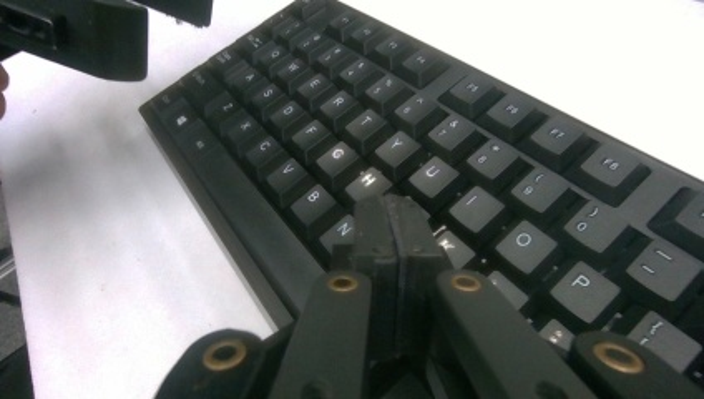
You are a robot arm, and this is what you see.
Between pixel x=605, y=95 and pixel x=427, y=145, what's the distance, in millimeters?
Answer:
Approximately 89 millimeters
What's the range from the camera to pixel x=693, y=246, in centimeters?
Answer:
Approximately 10.0 centimeters
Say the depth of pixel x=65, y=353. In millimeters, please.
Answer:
Approximately 144 millimeters
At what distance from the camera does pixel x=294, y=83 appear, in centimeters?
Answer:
Approximately 17.4 centimeters
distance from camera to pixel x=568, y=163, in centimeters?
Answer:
Approximately 12.2 centimeters
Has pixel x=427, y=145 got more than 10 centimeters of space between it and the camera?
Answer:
Yes
